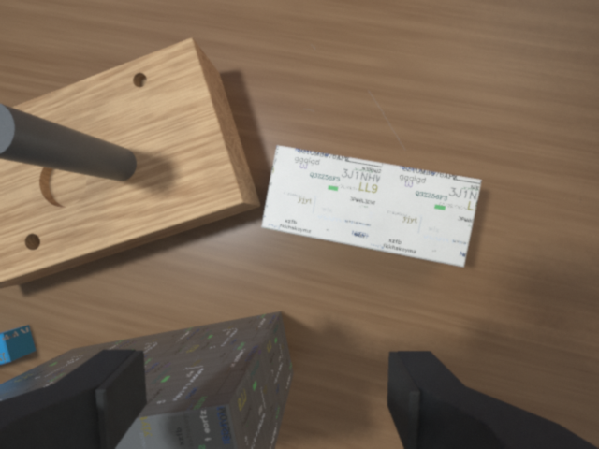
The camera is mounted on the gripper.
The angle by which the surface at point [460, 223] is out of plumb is 90 deg.
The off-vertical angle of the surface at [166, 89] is 90 deg.
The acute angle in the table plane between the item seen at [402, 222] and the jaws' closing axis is 11 deg.
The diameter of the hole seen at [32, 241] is 1 centimeter.
